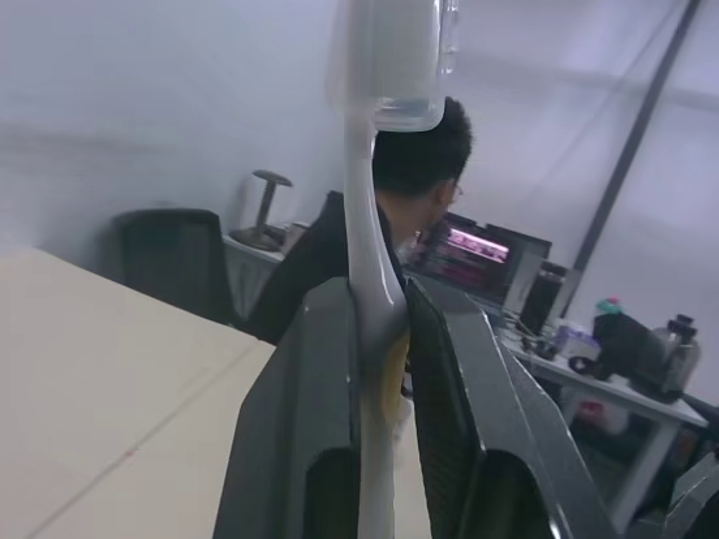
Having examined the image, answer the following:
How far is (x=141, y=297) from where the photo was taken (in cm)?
78.6

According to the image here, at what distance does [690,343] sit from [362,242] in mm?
1336

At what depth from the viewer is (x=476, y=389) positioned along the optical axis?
0.212 feet

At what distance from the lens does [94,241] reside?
91.0 centimetres

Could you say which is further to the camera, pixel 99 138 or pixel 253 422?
pixel 99 138

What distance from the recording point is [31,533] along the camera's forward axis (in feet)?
1.089

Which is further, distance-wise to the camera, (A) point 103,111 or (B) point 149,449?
(A) point 103,111

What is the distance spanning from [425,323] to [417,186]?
754 millimetres

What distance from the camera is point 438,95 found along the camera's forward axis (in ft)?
0.336

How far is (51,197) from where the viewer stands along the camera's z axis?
2.639 feet

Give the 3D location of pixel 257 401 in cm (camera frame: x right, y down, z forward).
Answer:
(-1.4, 1.8, 6.9)

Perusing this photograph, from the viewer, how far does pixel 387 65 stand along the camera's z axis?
0.104 meters

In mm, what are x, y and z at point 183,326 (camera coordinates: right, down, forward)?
(-257, 82, 742)

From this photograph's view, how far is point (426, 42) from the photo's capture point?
0.104 m

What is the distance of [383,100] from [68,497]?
39.8cm

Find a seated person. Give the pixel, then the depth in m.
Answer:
[408, 198], 0.825 m

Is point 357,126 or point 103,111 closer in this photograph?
point 357,126

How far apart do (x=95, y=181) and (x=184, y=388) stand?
0.491 meters
